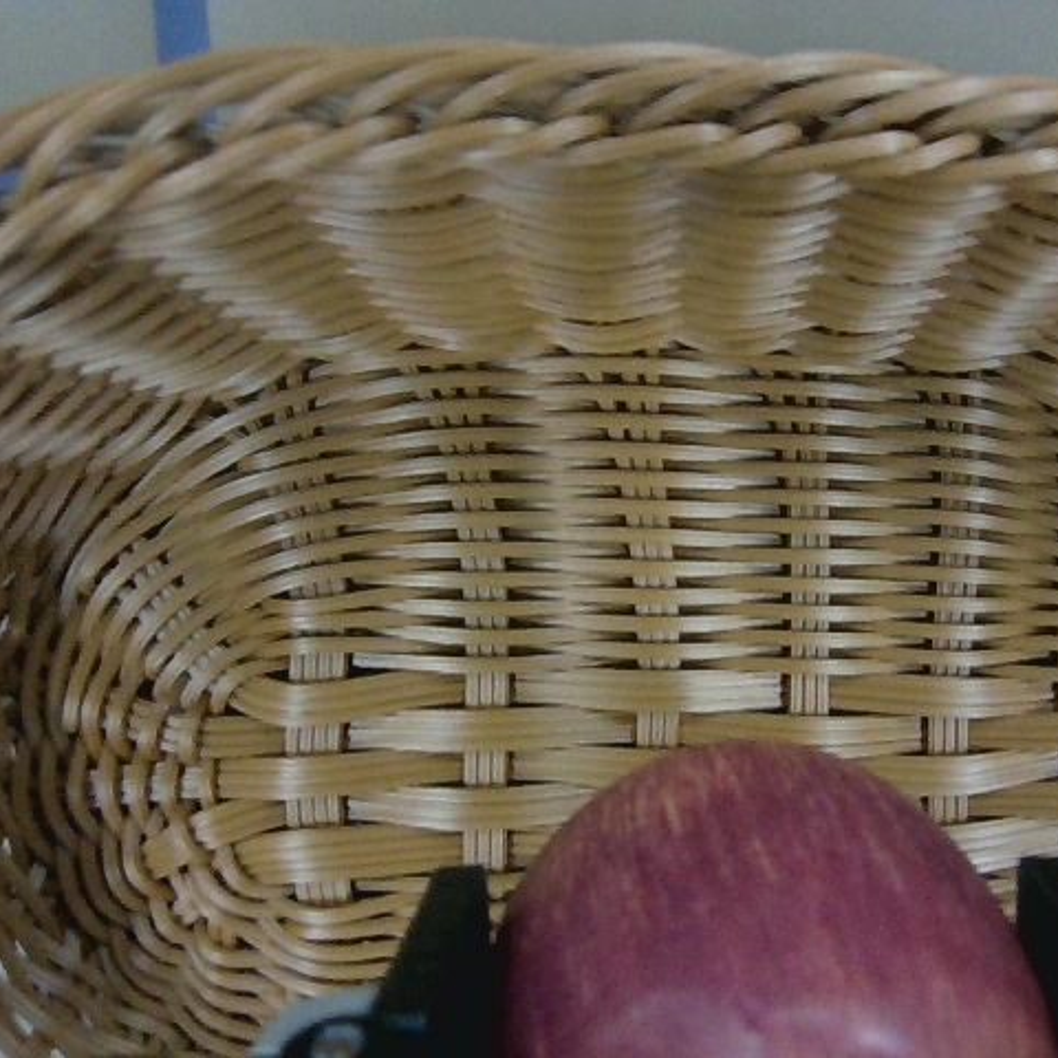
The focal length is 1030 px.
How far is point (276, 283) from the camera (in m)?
0.162
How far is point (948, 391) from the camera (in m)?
0.207
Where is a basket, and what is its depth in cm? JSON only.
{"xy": [479, 424], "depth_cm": 19.6}
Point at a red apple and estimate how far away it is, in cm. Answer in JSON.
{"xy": [748, 902], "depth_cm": 13.7}
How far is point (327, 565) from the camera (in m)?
0.195
